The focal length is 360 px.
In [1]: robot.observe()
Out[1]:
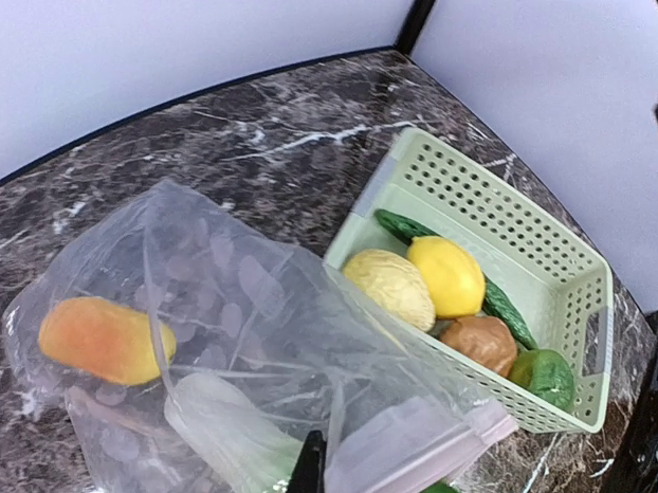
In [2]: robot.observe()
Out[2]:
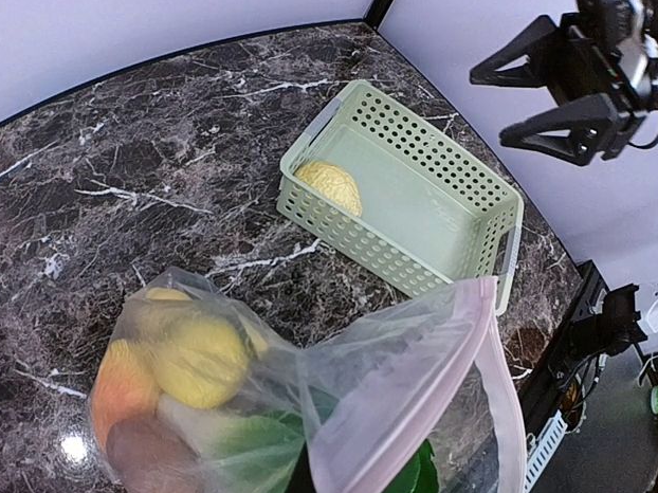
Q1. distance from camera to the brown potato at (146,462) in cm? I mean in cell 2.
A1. 19.1 centimetres.

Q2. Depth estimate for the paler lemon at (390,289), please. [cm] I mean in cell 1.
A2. 26.8 centimetres.

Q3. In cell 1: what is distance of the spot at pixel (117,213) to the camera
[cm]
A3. 30.9 centimetres.

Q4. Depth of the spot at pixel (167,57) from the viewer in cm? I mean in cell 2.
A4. 47.3 centimetres.

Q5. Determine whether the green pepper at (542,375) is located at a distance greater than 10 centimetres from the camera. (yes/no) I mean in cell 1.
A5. Yes.

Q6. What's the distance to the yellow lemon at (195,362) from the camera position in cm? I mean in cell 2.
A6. 22.9 centimetres.

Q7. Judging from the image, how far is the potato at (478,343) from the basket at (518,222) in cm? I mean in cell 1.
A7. 16.8 centimetres.

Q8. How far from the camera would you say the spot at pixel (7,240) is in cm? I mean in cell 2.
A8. 29.4 centimetres.

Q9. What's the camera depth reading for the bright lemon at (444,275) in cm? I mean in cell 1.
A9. 30.0 centimetres.

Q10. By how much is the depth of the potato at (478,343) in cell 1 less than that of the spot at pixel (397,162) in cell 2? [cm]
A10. 24.7 centimetres.

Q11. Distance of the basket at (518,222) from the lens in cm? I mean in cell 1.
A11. 37.0 centimetres.

